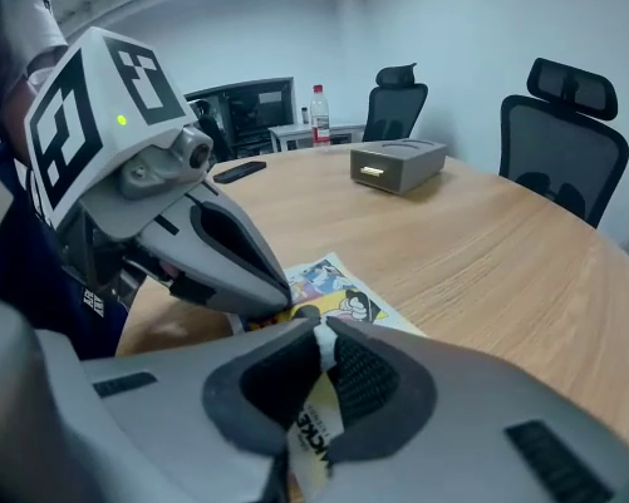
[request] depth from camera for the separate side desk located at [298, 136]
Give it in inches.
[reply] 59.3 inches.
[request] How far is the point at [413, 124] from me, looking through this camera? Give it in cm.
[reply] 96.2 centimetres.
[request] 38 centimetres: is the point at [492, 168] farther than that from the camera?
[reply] Yep.
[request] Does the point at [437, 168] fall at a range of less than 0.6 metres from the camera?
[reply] Yep.
